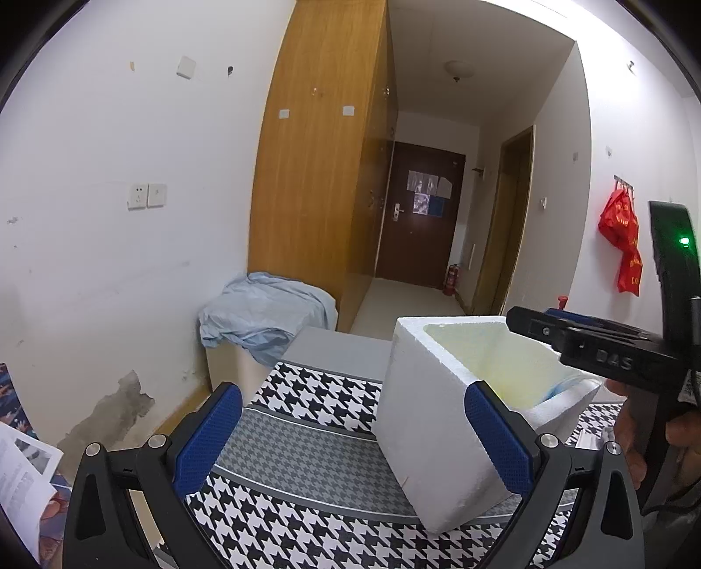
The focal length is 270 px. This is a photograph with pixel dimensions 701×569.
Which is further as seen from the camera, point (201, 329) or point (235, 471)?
point (201, 329)

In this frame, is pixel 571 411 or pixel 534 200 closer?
pixel 571 411

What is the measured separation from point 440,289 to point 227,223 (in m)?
3.313

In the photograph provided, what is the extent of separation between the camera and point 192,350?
3.656 feet

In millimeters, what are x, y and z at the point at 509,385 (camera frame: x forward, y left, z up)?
(295, -203, -104)

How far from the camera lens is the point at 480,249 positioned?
110.46 inches

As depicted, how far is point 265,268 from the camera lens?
152.1 cm

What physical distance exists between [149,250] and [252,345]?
56.8 cm

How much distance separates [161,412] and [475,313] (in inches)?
116.91

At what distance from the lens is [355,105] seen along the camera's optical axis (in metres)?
1.126

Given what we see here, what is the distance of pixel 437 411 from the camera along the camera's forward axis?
0.199m

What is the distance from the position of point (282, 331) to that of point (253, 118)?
3.722ft

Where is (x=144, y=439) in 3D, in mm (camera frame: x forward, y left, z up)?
(773, 874, -565)

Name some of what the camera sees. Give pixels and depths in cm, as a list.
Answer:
- white foam box (430, 415): 20.9 cm
- blue-grey sheet (263, 314): 115.0 cm
- wooden wardrobe (315, 174): 129.2 cm
- houndstooth cloth (306, 393): 38.3 cm

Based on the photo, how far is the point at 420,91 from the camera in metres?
2.386

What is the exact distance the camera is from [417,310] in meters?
2.958

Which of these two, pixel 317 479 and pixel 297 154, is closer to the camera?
pixel 317 479

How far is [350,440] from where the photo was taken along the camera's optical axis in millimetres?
309
